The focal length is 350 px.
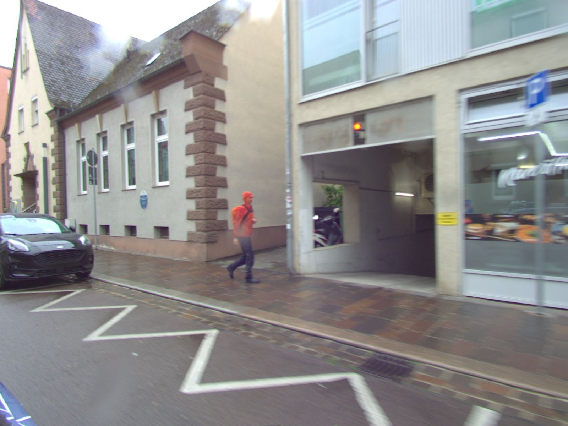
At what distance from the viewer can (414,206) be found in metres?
12.8

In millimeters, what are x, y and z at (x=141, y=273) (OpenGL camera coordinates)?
(-4813, -1987, -11833)

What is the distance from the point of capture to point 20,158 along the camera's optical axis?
19.2 metres

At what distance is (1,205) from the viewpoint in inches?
992

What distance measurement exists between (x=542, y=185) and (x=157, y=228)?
10.1m

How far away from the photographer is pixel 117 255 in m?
12.8

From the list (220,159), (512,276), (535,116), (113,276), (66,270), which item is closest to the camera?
(535,116)

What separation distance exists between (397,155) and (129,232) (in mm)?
9760

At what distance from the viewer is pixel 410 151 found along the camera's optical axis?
12.4 metres

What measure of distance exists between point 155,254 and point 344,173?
654cm

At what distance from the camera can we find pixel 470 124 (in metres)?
5.47

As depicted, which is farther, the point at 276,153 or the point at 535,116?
the point at 276,153

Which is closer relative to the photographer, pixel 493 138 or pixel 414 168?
pixel 493 138

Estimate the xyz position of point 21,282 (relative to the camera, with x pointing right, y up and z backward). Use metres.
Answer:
(-5.57, -1.43, -7.39)

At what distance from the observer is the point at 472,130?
18.2 feet

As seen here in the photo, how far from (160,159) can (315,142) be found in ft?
21.0

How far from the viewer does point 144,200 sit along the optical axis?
11648mm

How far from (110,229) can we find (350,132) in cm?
1033

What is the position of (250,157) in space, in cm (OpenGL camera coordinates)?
(-106, 169, -1113)

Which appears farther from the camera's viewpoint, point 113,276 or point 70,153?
point 70,153

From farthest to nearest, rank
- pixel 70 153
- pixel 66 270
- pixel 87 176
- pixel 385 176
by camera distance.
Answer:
pixel 70 153 → pixel 87 176 → pixel 385 176 → pixel 66 270

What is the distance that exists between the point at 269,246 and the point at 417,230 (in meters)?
5.48

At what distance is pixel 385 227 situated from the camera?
35.5 feet
